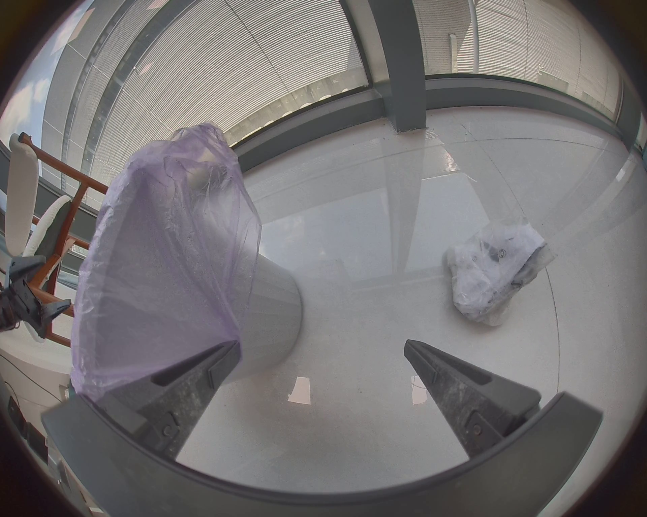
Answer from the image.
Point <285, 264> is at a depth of 290 mm.
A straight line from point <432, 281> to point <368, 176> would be 201 mm long.
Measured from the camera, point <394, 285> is 213 mm away.
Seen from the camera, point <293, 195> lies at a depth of 337 mm.
